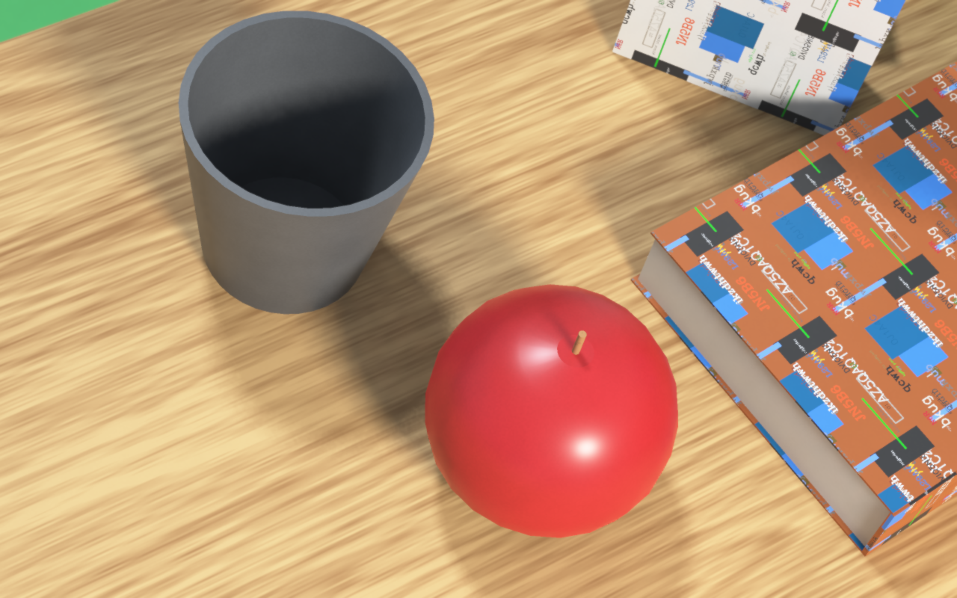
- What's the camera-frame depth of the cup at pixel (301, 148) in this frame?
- About 0.769 m.
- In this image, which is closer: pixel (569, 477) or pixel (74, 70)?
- Pixel (569, 477).
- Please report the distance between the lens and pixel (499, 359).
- About 0.677 m.
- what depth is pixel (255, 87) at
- About 0.742 m.
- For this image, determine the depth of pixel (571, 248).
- About 0.790 m.
